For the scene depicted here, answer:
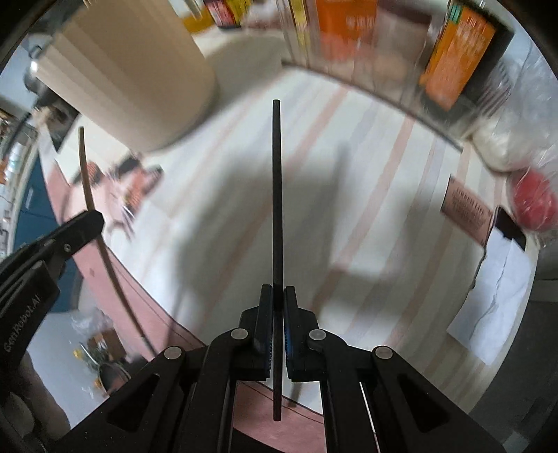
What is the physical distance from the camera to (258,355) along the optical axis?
69 mm

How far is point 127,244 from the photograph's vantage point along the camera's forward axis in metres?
0.242

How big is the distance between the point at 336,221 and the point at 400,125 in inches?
5.68

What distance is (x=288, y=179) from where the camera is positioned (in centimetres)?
21.4

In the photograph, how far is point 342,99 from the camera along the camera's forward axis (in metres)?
0.216

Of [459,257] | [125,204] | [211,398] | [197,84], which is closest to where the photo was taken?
[211,398]

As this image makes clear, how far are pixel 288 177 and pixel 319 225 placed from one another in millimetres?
59

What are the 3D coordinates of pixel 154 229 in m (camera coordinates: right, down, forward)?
(-0.156, -0.009, 0.237)

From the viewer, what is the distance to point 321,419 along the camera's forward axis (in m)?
0.175

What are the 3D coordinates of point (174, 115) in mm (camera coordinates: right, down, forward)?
(-128, -147, 210)

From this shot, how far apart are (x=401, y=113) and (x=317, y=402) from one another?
34.4 centimetres

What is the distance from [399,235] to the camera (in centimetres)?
18.8

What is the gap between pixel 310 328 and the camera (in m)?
0.085

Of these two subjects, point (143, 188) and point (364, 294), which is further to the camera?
point (143, 188)

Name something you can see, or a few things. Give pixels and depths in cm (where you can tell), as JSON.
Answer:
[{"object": "brown label tag", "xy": [466, 212]}, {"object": "striped mat", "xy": [384, 216], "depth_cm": 19.3}, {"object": "black chopstick", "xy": [277, 195]}]

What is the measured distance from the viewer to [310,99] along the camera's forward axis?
22.3 centimetres

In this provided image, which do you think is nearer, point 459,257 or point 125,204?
point 459,257

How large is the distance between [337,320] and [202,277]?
0.144 metres
